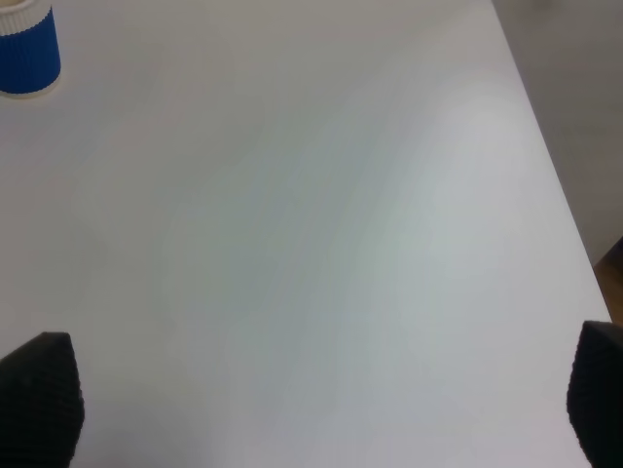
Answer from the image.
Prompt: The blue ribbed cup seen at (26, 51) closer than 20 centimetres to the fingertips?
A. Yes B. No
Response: B

